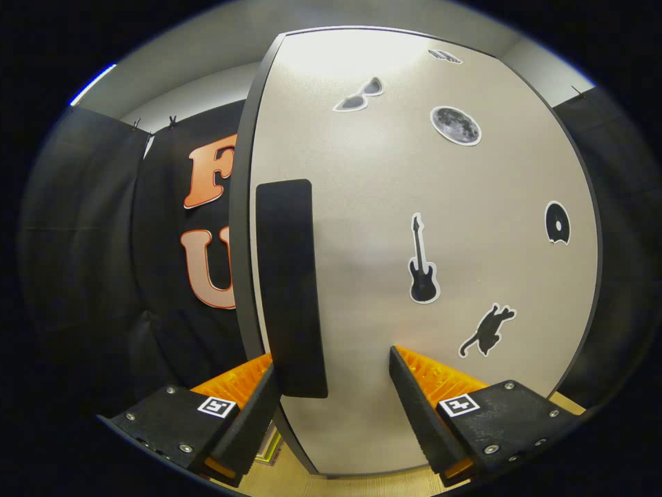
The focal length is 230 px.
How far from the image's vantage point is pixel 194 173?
714 mm

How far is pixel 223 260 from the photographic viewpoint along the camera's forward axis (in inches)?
26.66

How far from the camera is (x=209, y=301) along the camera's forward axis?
688mm

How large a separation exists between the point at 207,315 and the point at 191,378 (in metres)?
0.415

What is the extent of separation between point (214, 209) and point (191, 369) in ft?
2.513

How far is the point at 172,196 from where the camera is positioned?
28.51 inches

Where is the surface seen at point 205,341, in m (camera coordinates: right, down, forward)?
(-0.480, 0.396, 0.695)

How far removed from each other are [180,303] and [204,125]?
33.45 inches

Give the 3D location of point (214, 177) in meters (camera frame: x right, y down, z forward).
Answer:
(-0.418, -0.296, 0.697)

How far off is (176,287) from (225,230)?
341 millimetres

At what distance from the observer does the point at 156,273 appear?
71.0 centimetres

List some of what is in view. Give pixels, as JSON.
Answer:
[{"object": "shoe cabinet door", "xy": [402, 207]}, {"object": "tall black handle", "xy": [292, 290]}]

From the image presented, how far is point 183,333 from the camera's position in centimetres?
70.1

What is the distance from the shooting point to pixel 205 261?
0.691 meters

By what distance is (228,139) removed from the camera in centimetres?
69.7
